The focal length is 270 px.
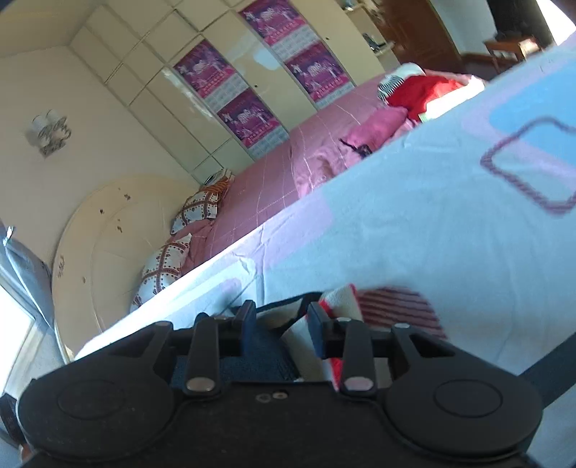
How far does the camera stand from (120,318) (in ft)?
3.883

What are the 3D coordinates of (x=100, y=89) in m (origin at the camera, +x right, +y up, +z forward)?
(-1.763, 1.529, 1.807)

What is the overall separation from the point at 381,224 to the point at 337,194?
8.3 centimetres

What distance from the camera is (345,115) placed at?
1262 millimetres

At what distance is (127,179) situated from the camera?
1.693 meters

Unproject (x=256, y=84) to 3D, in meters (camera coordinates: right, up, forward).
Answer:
(-0.253, 1.417, 2.034)

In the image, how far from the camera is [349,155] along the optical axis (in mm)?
880

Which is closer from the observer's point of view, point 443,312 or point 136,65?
point 443,312

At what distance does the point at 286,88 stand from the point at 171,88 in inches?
41.01

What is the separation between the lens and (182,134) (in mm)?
2280

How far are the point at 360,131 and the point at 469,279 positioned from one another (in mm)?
932

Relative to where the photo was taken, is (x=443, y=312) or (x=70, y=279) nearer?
(x=443, y=312)

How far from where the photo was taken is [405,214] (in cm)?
20.3

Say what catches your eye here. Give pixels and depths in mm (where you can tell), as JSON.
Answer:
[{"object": "sheet", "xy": [432, 234], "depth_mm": 173}, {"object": "dark band", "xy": [540, 374]}, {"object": "pink bed", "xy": [273, 179]}]

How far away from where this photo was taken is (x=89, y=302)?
1068 millimetres

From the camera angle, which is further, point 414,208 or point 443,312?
point 414,208

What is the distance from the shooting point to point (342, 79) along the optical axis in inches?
78.99

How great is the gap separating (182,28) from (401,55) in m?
2.190
